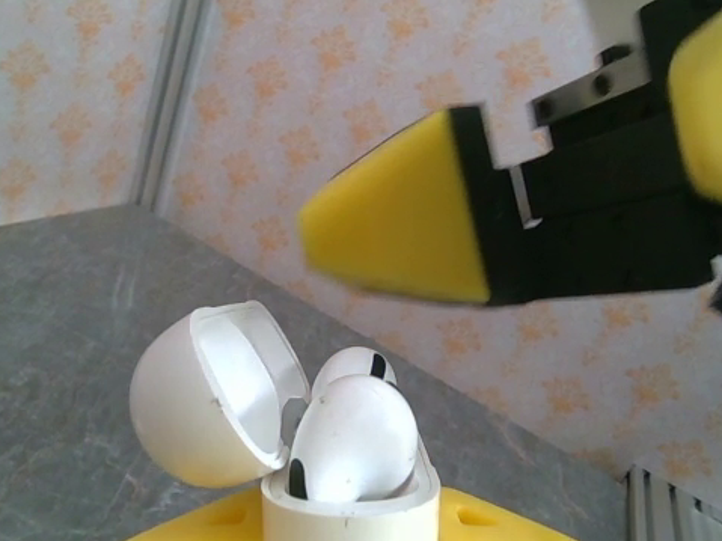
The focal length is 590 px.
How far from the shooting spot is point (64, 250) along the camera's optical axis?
0.630 meters

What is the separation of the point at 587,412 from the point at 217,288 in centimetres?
45.3

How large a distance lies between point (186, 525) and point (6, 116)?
2.205ft

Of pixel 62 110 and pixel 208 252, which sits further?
pixel 208 252

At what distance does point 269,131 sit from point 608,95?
2.119ft

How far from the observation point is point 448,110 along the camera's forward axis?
0.169 metres

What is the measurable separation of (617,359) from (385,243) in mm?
589

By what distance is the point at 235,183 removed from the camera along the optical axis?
80.4 centimetres

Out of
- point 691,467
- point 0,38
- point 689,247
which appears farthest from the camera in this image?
point 691,467

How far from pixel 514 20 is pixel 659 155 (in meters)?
0.544

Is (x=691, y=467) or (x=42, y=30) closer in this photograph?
(x=42, y=30)

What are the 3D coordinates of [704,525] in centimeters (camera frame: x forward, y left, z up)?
(61.8, -36.4, -27.0)

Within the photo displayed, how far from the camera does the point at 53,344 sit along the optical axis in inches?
19.36

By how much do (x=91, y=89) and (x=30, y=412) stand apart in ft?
1.405

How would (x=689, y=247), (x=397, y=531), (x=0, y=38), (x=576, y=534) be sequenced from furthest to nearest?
1. (x=0, y=38)
2. (x=576, y=534)
3. (x=689, y=247)
4. (x=397, y=531)

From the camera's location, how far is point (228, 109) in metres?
0.784

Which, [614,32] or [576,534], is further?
[576,534]

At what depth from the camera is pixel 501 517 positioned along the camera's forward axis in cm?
7.6

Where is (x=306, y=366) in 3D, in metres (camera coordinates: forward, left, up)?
(0.606, 0.056, -0.100)

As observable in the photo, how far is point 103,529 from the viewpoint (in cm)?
35.6

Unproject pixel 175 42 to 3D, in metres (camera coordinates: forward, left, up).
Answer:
(0.760, 0.236, 0.289)

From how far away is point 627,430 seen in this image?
675 millimetres

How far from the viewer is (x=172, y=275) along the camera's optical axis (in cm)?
67.1
